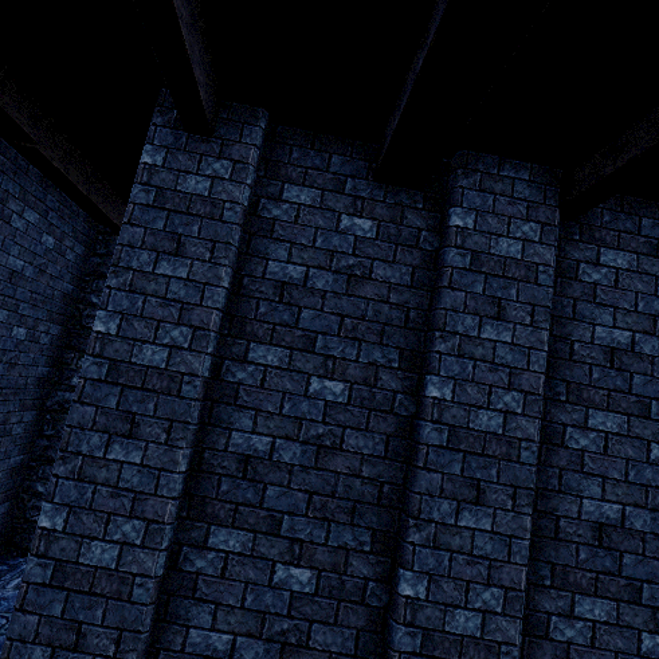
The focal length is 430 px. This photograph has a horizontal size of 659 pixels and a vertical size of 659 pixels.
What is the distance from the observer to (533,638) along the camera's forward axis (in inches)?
141

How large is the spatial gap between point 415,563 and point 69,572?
2579 mm

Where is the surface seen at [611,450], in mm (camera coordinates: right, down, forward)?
(2417, 1030, 3876)

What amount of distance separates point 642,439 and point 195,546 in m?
3.89

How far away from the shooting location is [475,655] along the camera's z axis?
11.0 feet

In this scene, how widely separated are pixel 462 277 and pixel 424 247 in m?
0.46

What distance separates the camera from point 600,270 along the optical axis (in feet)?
13.5

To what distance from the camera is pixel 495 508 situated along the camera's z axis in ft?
11.5

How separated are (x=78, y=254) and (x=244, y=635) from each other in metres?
6.79

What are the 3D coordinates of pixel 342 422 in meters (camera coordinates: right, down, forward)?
(0.11, 0.77, 3.67)

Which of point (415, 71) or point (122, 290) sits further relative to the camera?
point (122, 290)

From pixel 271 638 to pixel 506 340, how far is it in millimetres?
3024

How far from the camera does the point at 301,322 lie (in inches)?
147

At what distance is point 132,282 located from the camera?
344cm

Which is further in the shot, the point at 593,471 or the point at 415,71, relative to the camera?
the point at 593,471

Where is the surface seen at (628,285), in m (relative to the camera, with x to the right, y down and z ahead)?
(2.75, -0.42, 4.11)

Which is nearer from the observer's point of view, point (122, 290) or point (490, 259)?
point (122, 290)

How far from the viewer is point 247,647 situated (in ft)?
11.0

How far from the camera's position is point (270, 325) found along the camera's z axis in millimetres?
3714

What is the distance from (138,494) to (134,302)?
149cm

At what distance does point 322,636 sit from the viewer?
343cm

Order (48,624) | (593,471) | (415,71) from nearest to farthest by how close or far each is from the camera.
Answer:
(415,71), (48,624), (593,471)

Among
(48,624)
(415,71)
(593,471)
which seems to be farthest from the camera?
(593,471)
